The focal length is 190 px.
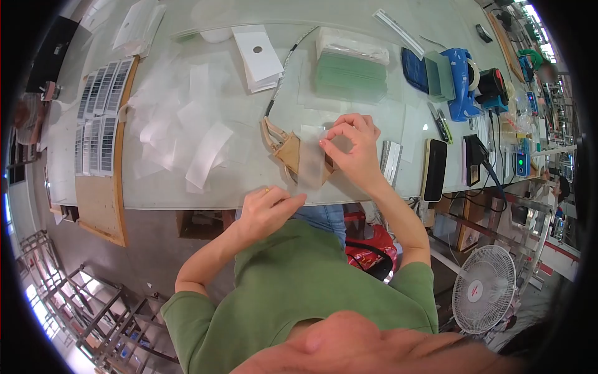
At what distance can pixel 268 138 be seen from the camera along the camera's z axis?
33.7 centimetres

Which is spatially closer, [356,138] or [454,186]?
[356,138]

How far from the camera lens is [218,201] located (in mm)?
364

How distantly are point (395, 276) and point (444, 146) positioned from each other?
0.348 metres

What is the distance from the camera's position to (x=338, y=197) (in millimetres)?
387

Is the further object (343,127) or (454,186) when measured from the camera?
(454,186)

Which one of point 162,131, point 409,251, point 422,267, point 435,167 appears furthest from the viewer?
point 435,167

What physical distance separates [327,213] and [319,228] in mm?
51

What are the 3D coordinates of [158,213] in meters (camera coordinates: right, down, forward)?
(-0.931, 0.207, 1.024)

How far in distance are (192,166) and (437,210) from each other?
1.478 metres

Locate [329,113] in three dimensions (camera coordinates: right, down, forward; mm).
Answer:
(65, -138, 363)

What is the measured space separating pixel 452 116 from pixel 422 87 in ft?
0.453

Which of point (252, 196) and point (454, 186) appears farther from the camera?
point (454, 186)

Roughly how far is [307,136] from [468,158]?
1.652 feet

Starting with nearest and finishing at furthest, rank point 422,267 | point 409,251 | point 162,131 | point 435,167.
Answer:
point 422,267 < point 162,131 < point 409,251 < point 435,167

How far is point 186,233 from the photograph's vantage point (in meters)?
0.852

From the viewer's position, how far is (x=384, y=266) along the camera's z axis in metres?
0.862

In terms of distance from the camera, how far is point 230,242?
1.052 feet

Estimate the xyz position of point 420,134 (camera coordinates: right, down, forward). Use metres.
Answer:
(0.303, -0.118, 0.388)

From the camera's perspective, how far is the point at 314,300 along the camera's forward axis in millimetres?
243

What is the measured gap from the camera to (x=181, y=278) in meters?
0.297

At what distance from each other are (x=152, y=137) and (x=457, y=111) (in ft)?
2.418

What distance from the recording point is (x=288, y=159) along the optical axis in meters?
0.333
